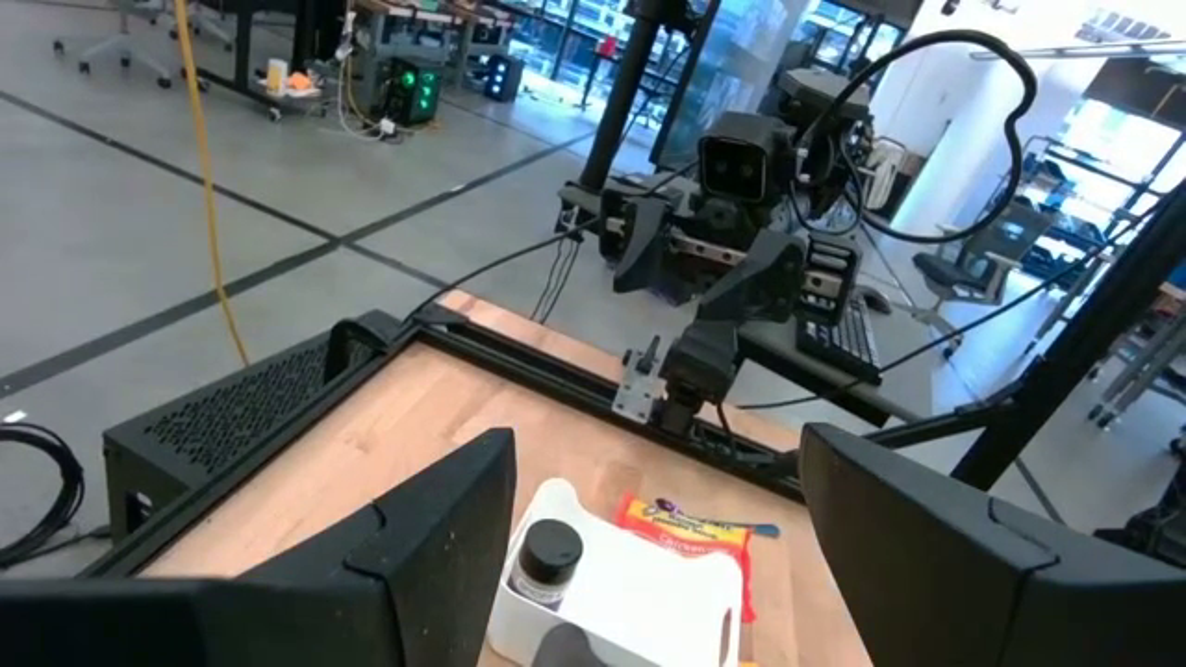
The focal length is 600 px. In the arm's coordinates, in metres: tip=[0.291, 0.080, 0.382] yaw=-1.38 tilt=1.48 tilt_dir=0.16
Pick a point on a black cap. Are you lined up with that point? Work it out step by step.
Black cap: at (553, 547)
Where the gripper would land if lowered straight down: below the picture
Offset right in the picture ~ 0.040 m
Offset up in the picture ~ 0.240 m
Picture right, in the arm's axes = (cos(yaw), sin(yaw)) = (cos(-1.38), sin(-1.38)) = (0.190, -0.982)
Picture up, in the arm's axes = (-sin(yaw), cos(yaw)) = (0.982, 0.190)
Move = offset right * picture right + offset up * picture up = 0.040 * (0.190, -0.982) + 0.240 * (0.982, 0.190) = (0.243, 0.006) m
New position = tip + move = (0.291, 0.080) + (0.243, 0.006) = (0.534, 0.086) m
Length of the move = sqrt(0.243**2 + 0.006**2) = 0.243 m
Lined up (within 0.02 m)? 0.243 >= 0.02, so no
